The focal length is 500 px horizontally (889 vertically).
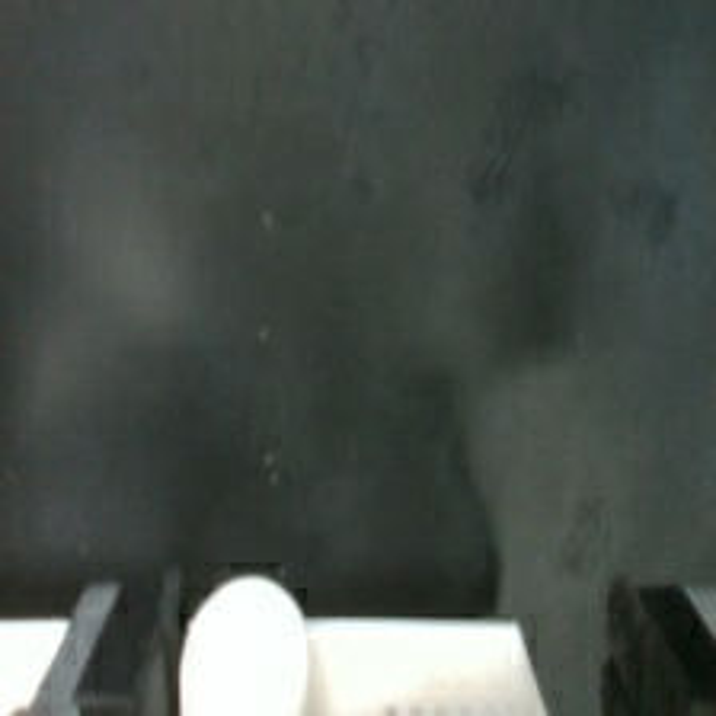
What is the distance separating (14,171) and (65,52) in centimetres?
1.4

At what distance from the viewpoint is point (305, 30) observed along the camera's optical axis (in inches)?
3.25

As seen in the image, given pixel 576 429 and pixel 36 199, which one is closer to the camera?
pixel 36 199

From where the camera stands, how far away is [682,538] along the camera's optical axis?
0.117 metres

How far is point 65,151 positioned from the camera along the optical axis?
83mm

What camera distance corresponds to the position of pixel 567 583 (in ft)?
0.381

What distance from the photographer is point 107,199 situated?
0.085 m

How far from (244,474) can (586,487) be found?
0.240 feet

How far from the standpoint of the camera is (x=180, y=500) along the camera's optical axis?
0.099 m

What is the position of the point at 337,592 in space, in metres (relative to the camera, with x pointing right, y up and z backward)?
(-0.006, -0.029, -0.109)

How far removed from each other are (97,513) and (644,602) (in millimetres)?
97

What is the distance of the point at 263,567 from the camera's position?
4.14 inches

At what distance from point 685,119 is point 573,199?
0.072ft

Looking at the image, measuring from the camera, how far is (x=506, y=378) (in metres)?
0.102

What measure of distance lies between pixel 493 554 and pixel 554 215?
44mm

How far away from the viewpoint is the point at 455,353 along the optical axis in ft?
0.326

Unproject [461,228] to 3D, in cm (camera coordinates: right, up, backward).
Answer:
(1.8, 1.3, -9.3)

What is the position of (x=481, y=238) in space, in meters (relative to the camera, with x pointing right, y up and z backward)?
(0.022, 0.012, -0.094)
